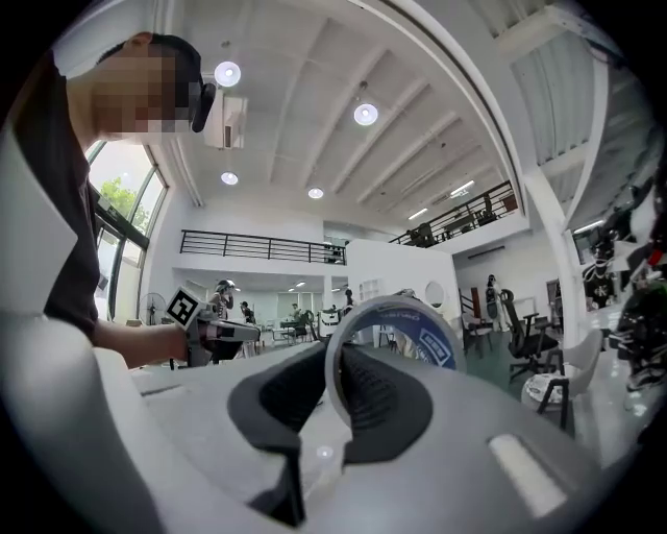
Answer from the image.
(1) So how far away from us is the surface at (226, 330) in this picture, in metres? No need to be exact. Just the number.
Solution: 0.3
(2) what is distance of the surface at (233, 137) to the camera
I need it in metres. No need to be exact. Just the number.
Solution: 2.8
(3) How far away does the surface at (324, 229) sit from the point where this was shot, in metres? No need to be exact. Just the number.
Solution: 7.8
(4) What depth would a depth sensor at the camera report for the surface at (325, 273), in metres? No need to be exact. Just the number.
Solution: 6.2
